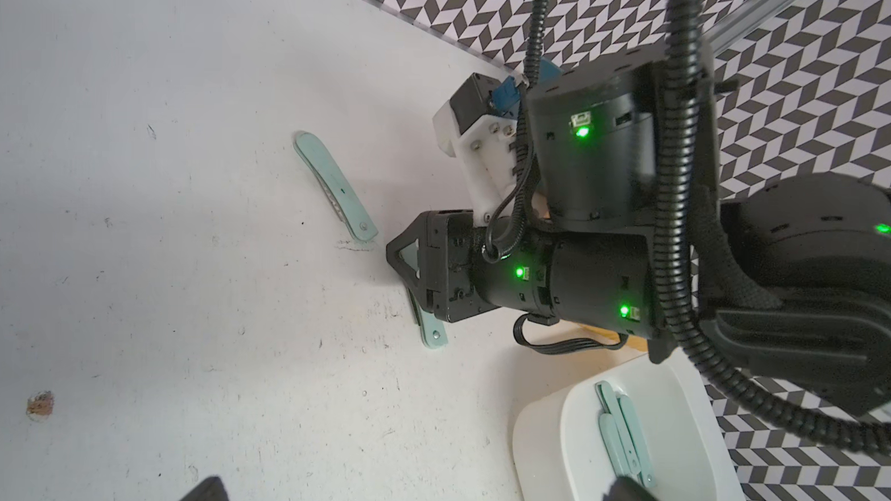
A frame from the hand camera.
What's the depth to the white storage box near column 548, row 436, in centimeters? A rough figure will do. Format: JSON
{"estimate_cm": 31}

how much do we shift the wrist sideways to center the fingers on the white storage box near column 548, row 436
In centimeters, please. A rough figure will do. Format: JSON Positive means right.
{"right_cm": 12}

